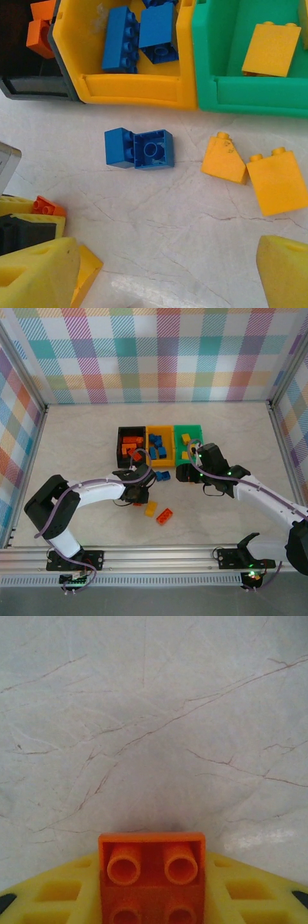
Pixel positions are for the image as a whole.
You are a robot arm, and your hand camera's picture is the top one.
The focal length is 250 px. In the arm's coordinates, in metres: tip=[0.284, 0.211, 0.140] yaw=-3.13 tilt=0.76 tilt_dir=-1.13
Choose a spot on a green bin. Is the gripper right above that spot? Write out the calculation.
Green bin: at (281, 99)
Going straight down, the gripper lands at: (224, 228)
Error right in the picture: about 0.051 m
Error up in the picture: about 0.087 m
Picture right, in the arm's axes = (cos(yaw), sin(yaw)) = (cos(-3.13), sin(-3.13)) = (-1.000, -0.012)
Picture up, in the arm's axes = (-sin(yaw), cos(yaw)) = (0.012, -1.000)
Move = error right * picture right + error up * picture up = 0.051 * (-1.000, -0.012) + 0.087 * (0.012, -1.000) = (-0.050, -0.088) m
Goal = tip + move = (0.284, 0.211) + (-0.050, -0.088) = (0.234, 0.123) m
Length of the move = sqrt((-0.050)^2 + (-0.088)^2) = 0.101 m
Lined up (within 0.02 m)? 0.101 >= 0.02, so no
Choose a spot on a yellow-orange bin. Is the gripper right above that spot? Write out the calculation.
Yellow-orange bin: at (134, 90)
Going straight down, the gripper lands at: (224, 228)
Error right in the picture: about -0.062 m
Error up in the picture: about 0.116 m
Picture right, in the arm's axes = (cos(yaw), sin(yaw)) = (cos(-3.13), sin(-3.13)) = (-1.000, -0.012)
Picture up, in the arm's axes = (-sin(yaw), cos(yaw)) = (0.012, -1.000)
Move = error right * picture right + error up * picture up = -0.062 * (-1.000, -0.012) + 0.116 * (0.012, -1.000) = (0.063, -0.115) m
Goal = tip + move = (0.284, 0.211) + (0.063, -0.115) = (0.347, 0.096) m
Length of the move = sqrt(0.063^2 + (-0.115)^2) = 0.131 m
Lined up (within 0.02 m)? 0.131 >= 0.02, so no
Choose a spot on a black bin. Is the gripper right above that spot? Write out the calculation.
Black bin: at (12, 86)
Going straight down, the gripper lands at: (224, 228)
Error right in the picture: about -0.225 m
Error up in the picture: about 0.156 m
Picture right, in the arm's axes = (cos(yaw), sin(yaw)) = (cos(-3.13), sin(-3.13)) = (-1.000, -0.012)
Picture up, in the arm's axes = (-sin(yaw), cos(yaw)) = (0.012, -1.000)
Move = error right * picture right + error up * picture up = -0.225 * (-1.000, -0.012) + 0.156 * (0.012, -1.000) = (0.227, -0.153) m
Goal = tip + move = (0.284, 0.211) + (0.227, -0.153) = (0.511, 0.058) m
Length of the move = sqrt(0.227^2 + (-0.153)^2) = 0.274 m
Lined up (within 0.02 m)? 0.274 >= 0.02, so no
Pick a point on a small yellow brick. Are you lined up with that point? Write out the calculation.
Small yellow brick: at (224, 158)
Going straight down, the gripper lands at: (224, 228)
Error right in the picture: about 0.009 m
Error up in the picture: about 0.052 m
Picture right, in the arm's axes = (cos(yaw), sin(yaw)) = (cos(-3.13), sin(-3.13)) = (-1.000, -0.012)
Picture up, in the arm's axes = (-sin(yaw), cos(yaw)) = (0.012, -1.000)
Move = error right * picture right + error up * picture up = 0.009 * (-1.000, -0.012) + 0.052 * (0.012, -1.000) = (-0.008, -0.052) m
Goal = tip + move = (0.284, 0.211) + (-0.008, -0.052) = (0.276, 0.159) m
Length of the move = sqrt((-0.008)^2 + (-0.052)^2) = 0.053 m
Lined up (within 0.02 m)? 0.053 >= 0.02, so no
